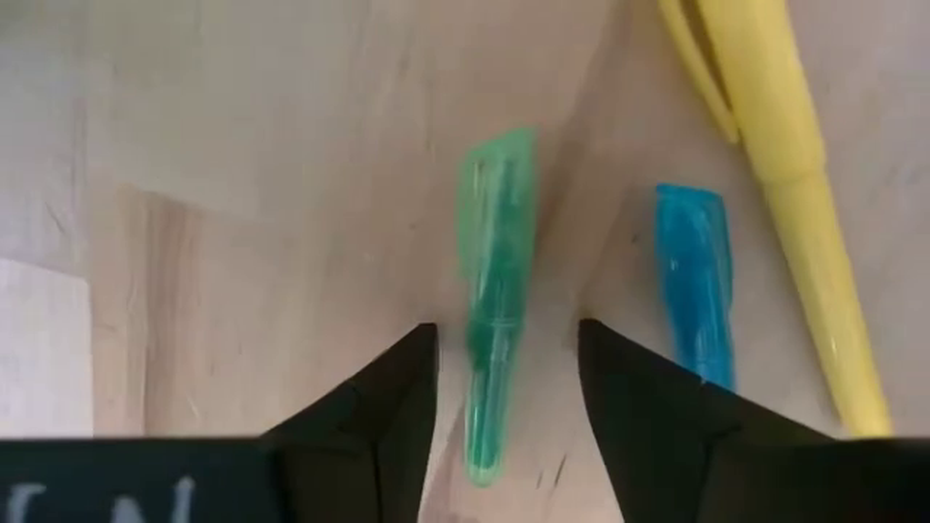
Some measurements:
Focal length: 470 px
Q: In a top-bottom mirrored copy of this photo, which side shows the yellow marker at pixel x=792, y=189, right or left?
A: left
B: right
A: B: right
Q: If the yellow marker at pixel x=792, y=189 had to be moved to sit on the centre marker, should it go right or left?
A: right
B: left
A: B: left
Q: If the blue marker at pixel x=692, y=297 were knocked directly away from the green marker at pixel x=491, y=297, would it slide toward the left or right edge of the picture?
A: right
B: left
A: A: right
Q: In a left-right flipped copy of this picture, which side would the blue marker at pixel x=692, y=297 be on relative to the green marker at pixel x=491, y=297, right or left?
A: right
B: left
A: B: left
